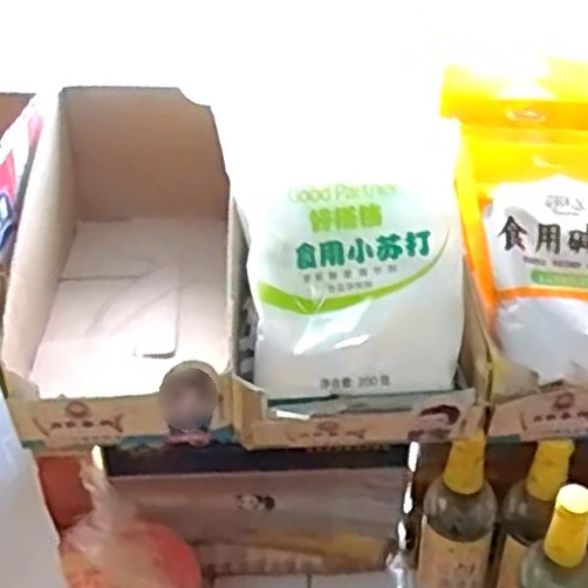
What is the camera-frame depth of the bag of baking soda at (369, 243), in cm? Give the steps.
Edges: (358, 128), (358, 396)
True span across the line of sight: about 16.3 cm
Apparent span = 396 - 128 = 268 px
Focal length: about 850 px
Distance from the camera = focal length * true span / apparent span = 850 * 16.3 / 268 = 51.7 cm
